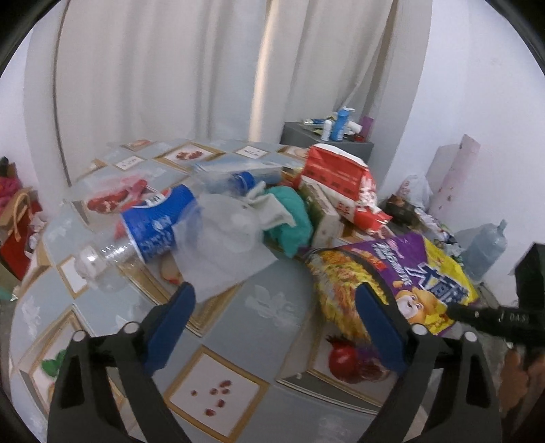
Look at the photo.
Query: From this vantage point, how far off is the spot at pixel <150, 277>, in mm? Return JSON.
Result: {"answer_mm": 189}
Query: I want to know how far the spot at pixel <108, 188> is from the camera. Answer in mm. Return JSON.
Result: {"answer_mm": 285}
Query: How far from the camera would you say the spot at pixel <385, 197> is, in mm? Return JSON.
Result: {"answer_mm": 1335}
